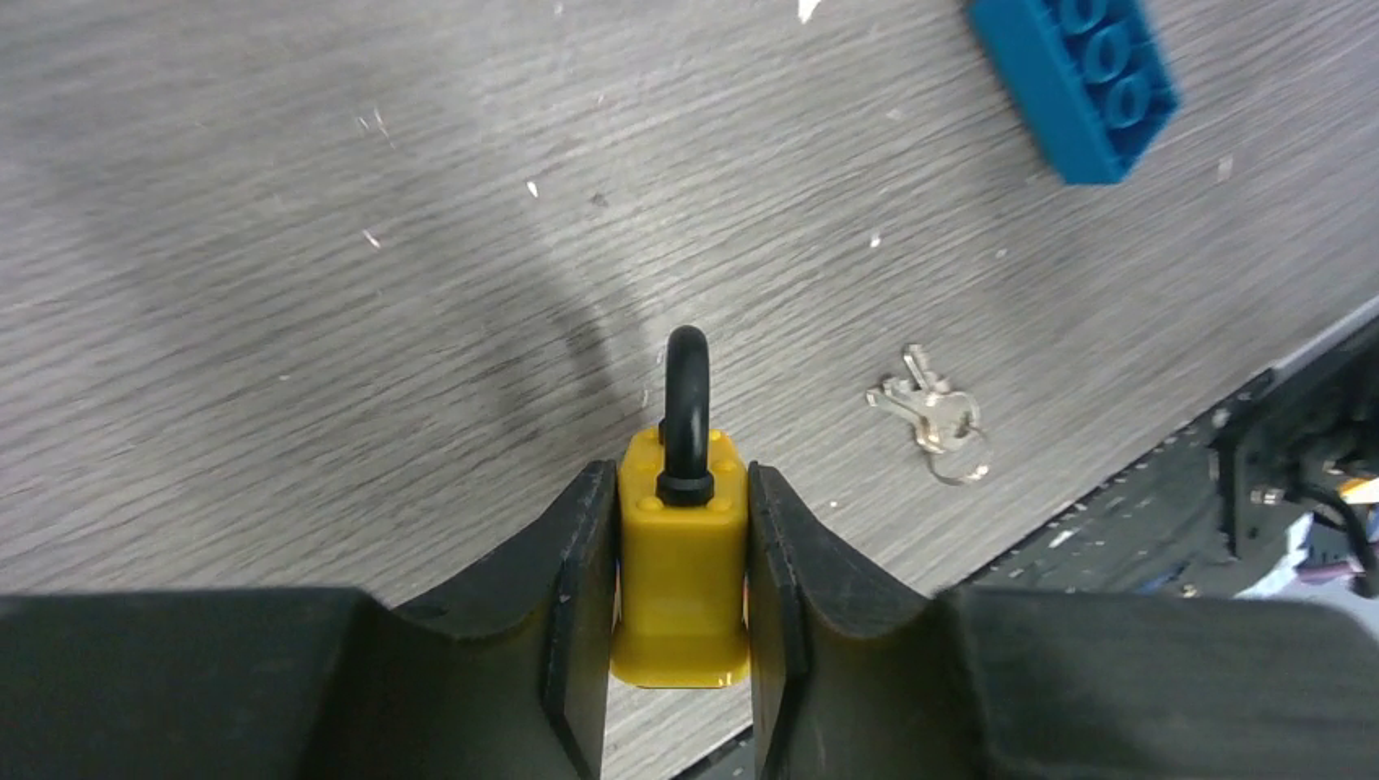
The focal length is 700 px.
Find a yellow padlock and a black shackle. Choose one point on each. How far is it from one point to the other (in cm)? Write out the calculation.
Yellow padlock: at (685, 569), depth ≈ 11.9 cm
Black shackle: at (688, 390), depth ≈ 12.1 cm
Gap across the image ≈ 3.0 cm
Depth gap = 12.1 − 11.9 = 0.2 cm
Straight-line distance = √(gap across the image² + depth gap²) = √(3.0² + 0.2²) = 3.0 cm
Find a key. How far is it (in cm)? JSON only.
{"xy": [919, 410], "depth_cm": 21.5}
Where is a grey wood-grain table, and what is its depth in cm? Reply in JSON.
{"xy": [327, 244], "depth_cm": 13.8}
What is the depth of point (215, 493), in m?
0.140
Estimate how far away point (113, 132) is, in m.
0.120
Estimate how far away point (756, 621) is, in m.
0.092
